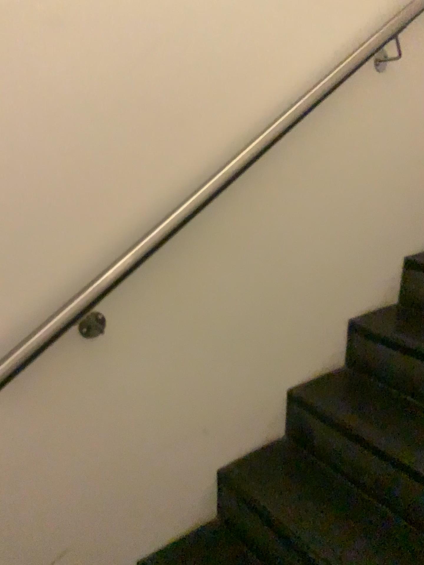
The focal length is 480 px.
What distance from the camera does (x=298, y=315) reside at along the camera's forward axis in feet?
4.72

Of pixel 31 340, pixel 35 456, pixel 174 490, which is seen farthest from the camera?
pixel 174 490

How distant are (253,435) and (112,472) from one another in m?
0.47

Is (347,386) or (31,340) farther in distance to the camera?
(347,386)

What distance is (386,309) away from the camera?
1683 millimetres

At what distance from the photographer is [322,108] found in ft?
4.21

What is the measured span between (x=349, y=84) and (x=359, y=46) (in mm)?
122

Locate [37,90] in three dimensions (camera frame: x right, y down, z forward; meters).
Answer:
(-0.30, -0.33, 0.84)

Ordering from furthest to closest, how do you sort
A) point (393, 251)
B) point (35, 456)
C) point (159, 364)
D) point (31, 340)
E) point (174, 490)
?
point (393, 251)
point (174, 490)
point (159, 364)
point (35, 456)
point (31, 340)

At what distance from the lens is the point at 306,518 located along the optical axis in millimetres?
1207

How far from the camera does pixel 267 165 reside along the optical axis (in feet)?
3.94

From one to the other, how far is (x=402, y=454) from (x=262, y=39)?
106 cm

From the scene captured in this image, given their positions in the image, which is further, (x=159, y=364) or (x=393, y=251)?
(x=393, y=251)

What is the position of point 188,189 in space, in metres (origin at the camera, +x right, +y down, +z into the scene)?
(-0.05, -0.20, 1.08)

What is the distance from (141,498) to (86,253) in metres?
0.68

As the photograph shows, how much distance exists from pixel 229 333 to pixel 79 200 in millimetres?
548

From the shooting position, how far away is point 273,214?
1.27 m

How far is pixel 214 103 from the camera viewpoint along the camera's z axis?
107 centimetres

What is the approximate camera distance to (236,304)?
49.6 inches

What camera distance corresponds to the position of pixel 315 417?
1.41m

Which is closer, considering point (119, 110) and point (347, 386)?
point (119, 110)

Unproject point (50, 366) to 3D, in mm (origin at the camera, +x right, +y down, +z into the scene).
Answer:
(-331, 186, 987)

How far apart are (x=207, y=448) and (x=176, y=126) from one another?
870mm
